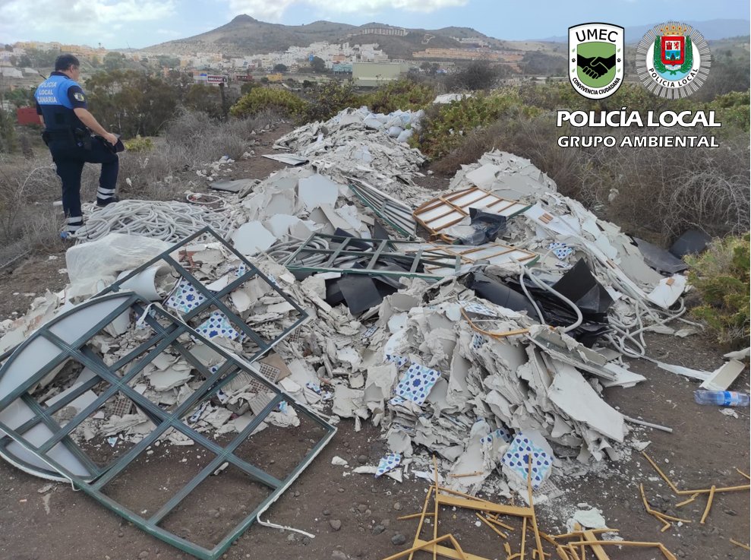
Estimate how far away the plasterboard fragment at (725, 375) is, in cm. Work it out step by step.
Endpoints: (699, 387), (744, 363)
Physical size ≈ 39.9 cm
Size in the image = √((744 - 699)² + (387 - 363)²) = 51 px
Focal length ≈ 490 px
Distance = focal length × physical size / size in the image = 490 × 39.9 / 51 = 383.4 cm
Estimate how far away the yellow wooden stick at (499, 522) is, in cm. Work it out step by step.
Endpoints: (485, 514), (514, 529)
Physical size ≈ 17.4 cm
Size in the image = √((514 - 485)² + (529 - 514)²) = 33 px
Distance = focal length × physical size / size in the image = 490 × 17.4 / 33 = 258.4 cm
